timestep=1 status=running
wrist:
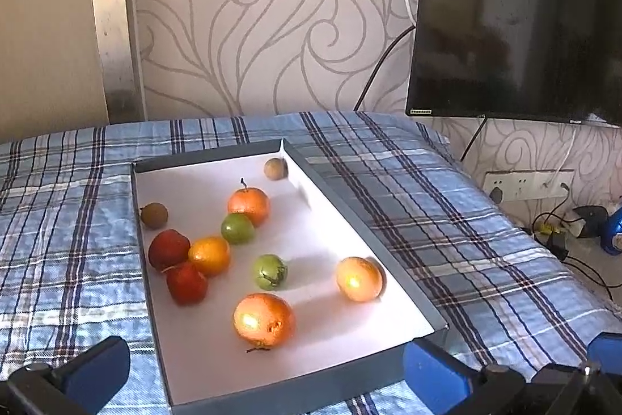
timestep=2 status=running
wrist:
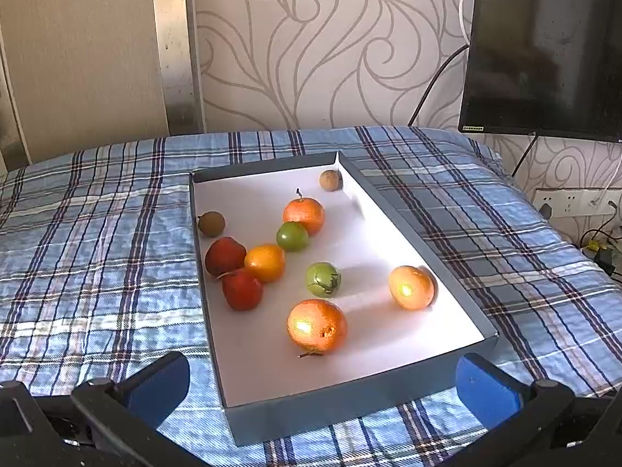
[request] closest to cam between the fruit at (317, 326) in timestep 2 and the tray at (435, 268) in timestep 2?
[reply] The fruit is in front.
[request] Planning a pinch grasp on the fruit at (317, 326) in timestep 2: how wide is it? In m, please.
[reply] roughly 0.038 m
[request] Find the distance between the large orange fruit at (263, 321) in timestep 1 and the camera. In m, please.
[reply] Maybe 0.258 m.
